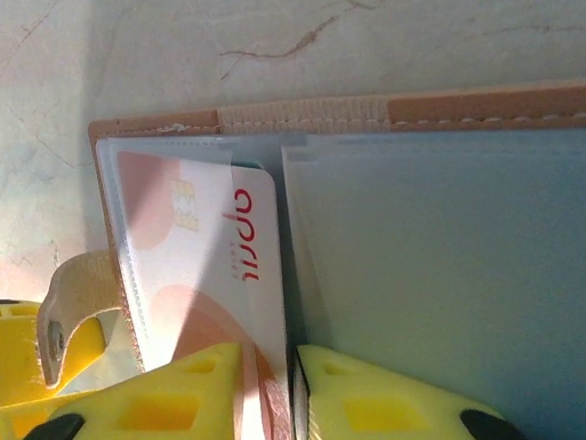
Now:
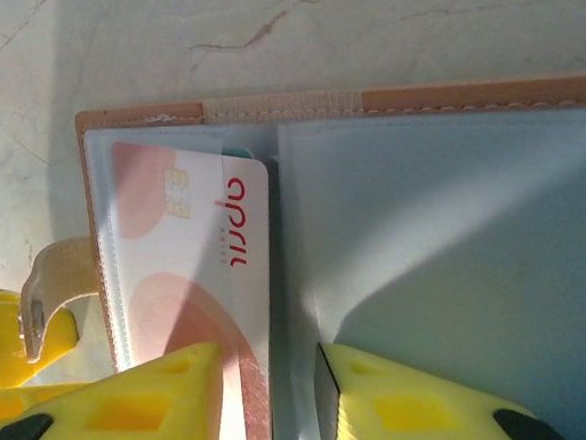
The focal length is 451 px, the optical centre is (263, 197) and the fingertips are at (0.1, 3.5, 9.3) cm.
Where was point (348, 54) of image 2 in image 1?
[412, 73]
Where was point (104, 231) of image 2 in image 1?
[121, 243]
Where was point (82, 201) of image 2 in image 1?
[100, 212]
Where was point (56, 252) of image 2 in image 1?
[74, 268]
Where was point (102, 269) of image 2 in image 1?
[122, 281]
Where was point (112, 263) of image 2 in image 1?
[130, 275]
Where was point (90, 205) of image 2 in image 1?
[107, 217]
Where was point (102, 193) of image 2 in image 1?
[116, 204]
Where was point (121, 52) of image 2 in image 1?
[145, 53]
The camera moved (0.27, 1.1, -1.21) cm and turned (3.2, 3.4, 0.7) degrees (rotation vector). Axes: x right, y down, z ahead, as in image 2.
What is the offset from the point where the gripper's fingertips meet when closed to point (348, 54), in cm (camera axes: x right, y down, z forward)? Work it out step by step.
Same point in image 1: (412, 73)
Lens distortion: small
With the camera's turn undone = (412, 73) rotated by (-3.2, -3.4, -0.7) degrees = (380, 100)
Parallax in y = 100 - 54 = 46 px
Pixels from centre = 100 - 197 = -97 px
Depth = (focal length * move down - pixels from centre * move ahead) / parallax = (451 * 1.1 - (-97) * (-1.21)) / 46 = (496.1 - 117.37) / 46 = 378.73 / 46 = 8.2 cm
Right of the camera = (x - centre x) * depth / focal length = (348 - 263) * 8.2 / 451 = 1.5 cm
Down from the camera = (y - centre y) * depth / focal length = (54 - 197) * 8.2 / 451 = -2.6 cm
Offset = (right, down, depth) - fingertips = (1.5, -2.6, 8.2) - (0.1, 3.5, 9.3) = (1.4, -6.1, -1.1) cm
Is that point where the fingertips would close? no
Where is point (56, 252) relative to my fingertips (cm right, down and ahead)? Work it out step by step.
Same point in image 1: (74, 268)
Lens distortion: small
With the camera's turn undone = (74, 268) rotated by (-3.2, -3.4, -0.7) degrees = (41, 299)
Parallax in y = 299 - 252 = 47 px
Pixels from centre = 299 - 197 = 102 px
Depth = (focal length * move down - pixels from centre * move ahead) / parallax = (451 * 1.1 - 102 * (-1.21)) / 47 = (496.1 - (-123.42)) / 47 = 619.52 / 47 = 13.2 cm
Right of the camera = (x - centre x) * depth / focal length = (56 - 263) * 13.2 / 451 = -6.1 cm
Down from the camera = (y - centre y) * depth / focal length = (252 - 197) * 13.2 / 451 = 1.6 cm
Offset = (right, down, depth) - fingertips = (-6.1, 1.6, 13.2) - (0.1, 3.5, 9.3) = (-6.2, -1.9, 3.9) cm
Is that point where the fingertips would close? no
